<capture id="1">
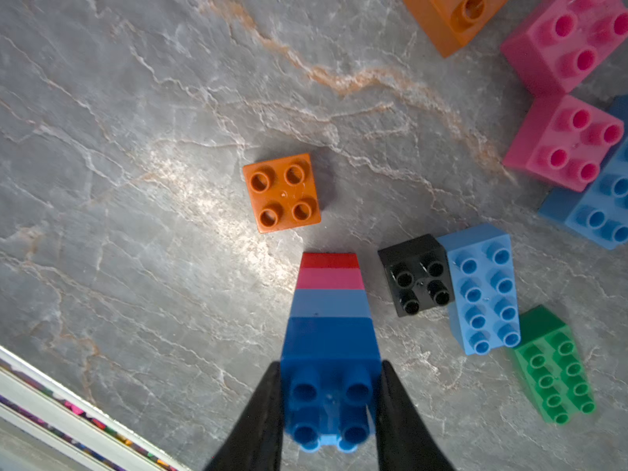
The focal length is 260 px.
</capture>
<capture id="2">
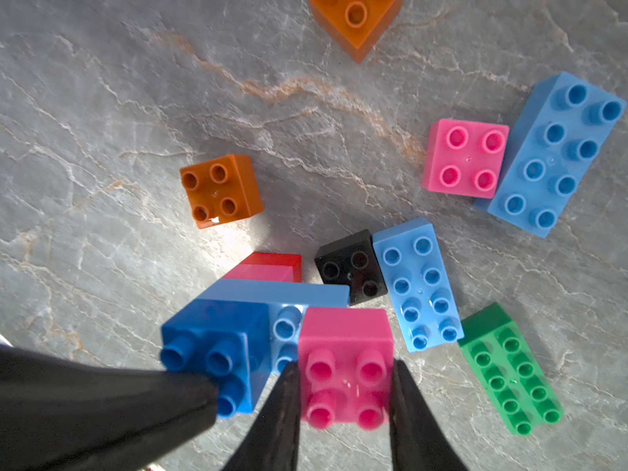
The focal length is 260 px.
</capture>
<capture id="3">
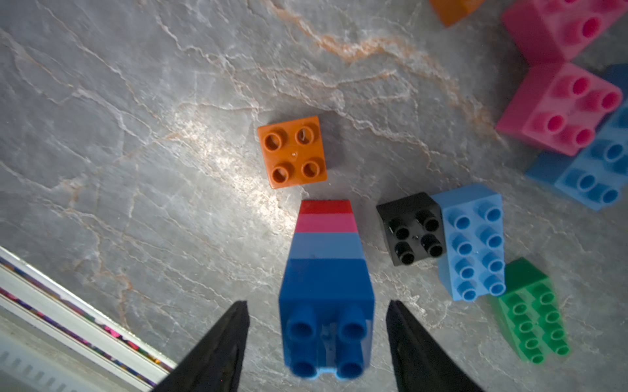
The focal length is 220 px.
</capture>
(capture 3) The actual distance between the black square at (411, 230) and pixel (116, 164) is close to 184 mm.
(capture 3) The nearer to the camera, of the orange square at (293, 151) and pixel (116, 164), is the orange square at (293, 151).
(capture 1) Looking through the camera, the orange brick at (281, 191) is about 124 mm away.
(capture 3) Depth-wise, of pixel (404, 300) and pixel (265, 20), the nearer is pixel (265, 20).
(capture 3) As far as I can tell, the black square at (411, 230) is 126 mm from the camera.
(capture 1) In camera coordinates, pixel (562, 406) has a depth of 158 mm.
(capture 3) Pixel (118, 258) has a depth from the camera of 161 mm.
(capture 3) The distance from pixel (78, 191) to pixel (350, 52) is 190 mm.
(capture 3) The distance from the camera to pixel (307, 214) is 126 mm.
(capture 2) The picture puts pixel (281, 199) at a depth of 158 mm.
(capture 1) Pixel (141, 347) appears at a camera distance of 181 mm.
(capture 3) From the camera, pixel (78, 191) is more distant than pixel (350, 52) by 30 mm.
